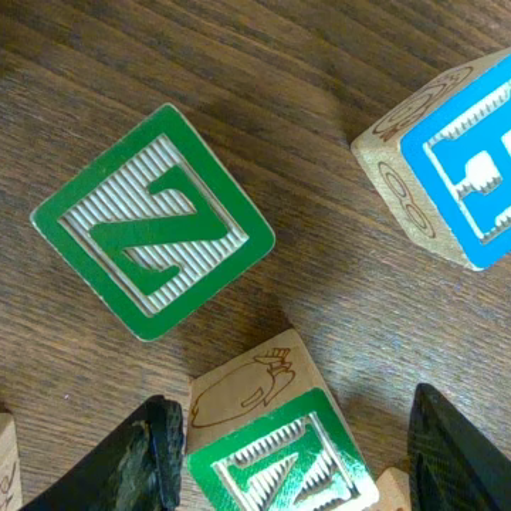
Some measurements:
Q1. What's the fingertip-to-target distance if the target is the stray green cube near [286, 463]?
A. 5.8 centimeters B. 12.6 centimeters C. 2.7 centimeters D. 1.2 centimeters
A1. D

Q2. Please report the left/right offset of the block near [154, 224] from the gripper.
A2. Left: 2.0 centimeters.

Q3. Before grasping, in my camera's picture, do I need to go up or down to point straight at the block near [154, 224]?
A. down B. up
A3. B

